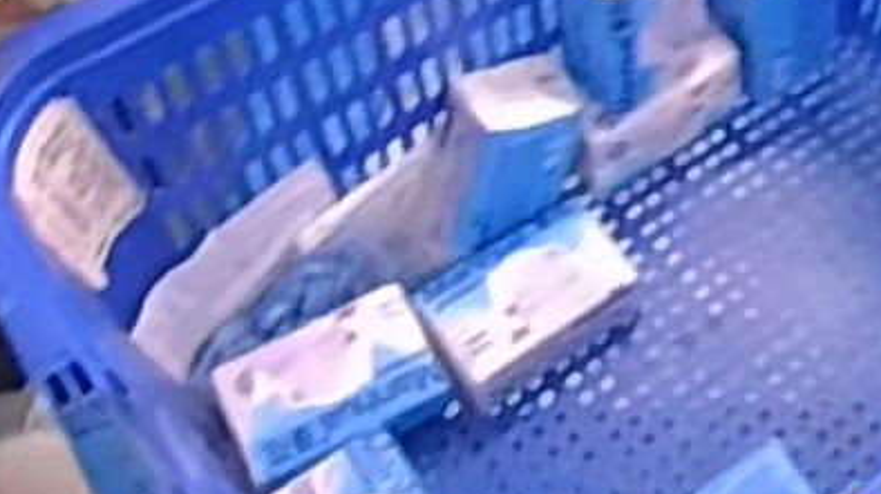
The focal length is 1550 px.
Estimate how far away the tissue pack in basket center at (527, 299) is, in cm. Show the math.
Edge pixels: (441, 361), (624, 251)
Actual size ≈ 15.5 cm
Size in the image = √((624 − 441)² + (361 − 251)²) = 214 px
Depth = focal length × actual size ÷ size in the image = 1550 × 15.5 ÷ 214 = 112.3 cm
